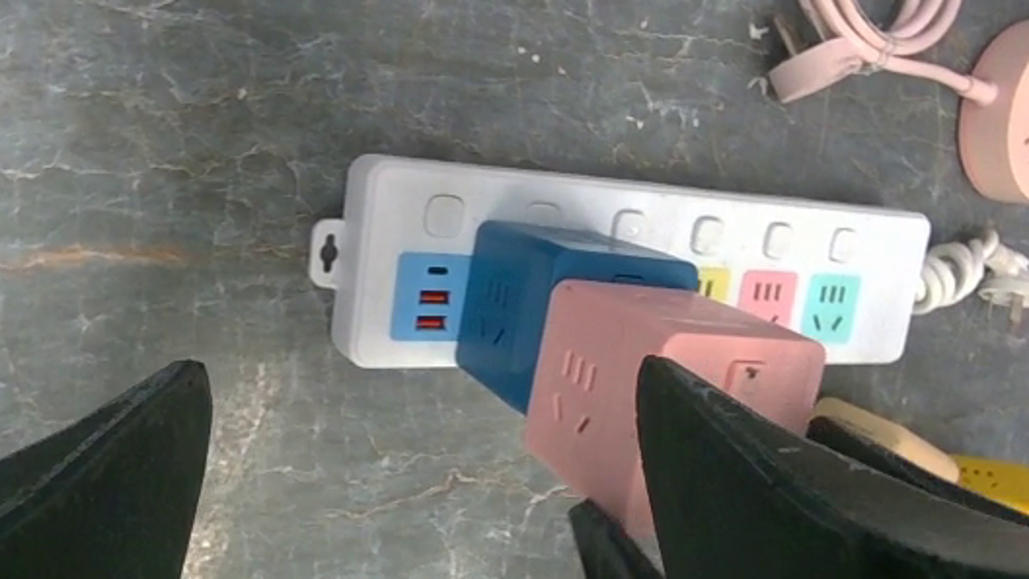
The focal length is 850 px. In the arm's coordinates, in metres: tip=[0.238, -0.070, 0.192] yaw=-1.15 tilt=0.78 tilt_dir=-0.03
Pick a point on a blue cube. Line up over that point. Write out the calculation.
Blue cube: pixel (529, 258)
Where the gripper would land: (228, 238)
Gap right in the picture ≈ 0.089 m
Gap up in the picture ≈ -0.002 m
Picture right, in the arm's axes = (cos(yaw), sin(yaw)) = (cos(-1.15), sin(-1.15)) = (0.408, -0.913)
Picture up, in the arm's axes = (-sin(yaw), cos(yaw)) = (0.913, 0.408)
Move = gap right × picture right + gap up × picture up = 0.089 × (0.408, -0.913) + (-0.002) × (0.913, 0.408) = (0.034, -0.082) m
New position = tip + move = (0.238, -0.070) + (0.034, -0.082) = (0.272, -0.152) m
Length of the move = √(0.034² + (-0.082)²) = 0.089 m
Lined up before moving (within 0.02 m)? 0.089 ≥ 0.02, so no
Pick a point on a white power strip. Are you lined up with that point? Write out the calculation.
White power strip: pixel (803, 262)
Where the gripper would land: (228, 238)
Gap right in the picture ≈ 0.258 m
Gap up in the picture ≈ -0.023 m
Picture right, in the arm's axes = (cos(yaw), sin(yaw)) = (cos(-1.15), sin(-1.15)) = (0.408, -0.913)
Picture up, in the arm's axes = (-sin(yaw), cos(yaw)) = (0.913, 0.408)
Move = gap right × picture right + gap up × picture up = 0.258 × (0.408, -0.913) + (-0.023) × (0.913, 0.408) = (0.084, -0.245) m
New position = tip + move = (0.238, -0.070) + (0.084, -0.245) = (0.322, -0.315) m
Length of the move = √(0.084² + (-0.245)²) = 0.259 m
Lined up (within 0.02 m)? 0.259 ≥ 0.02, so no
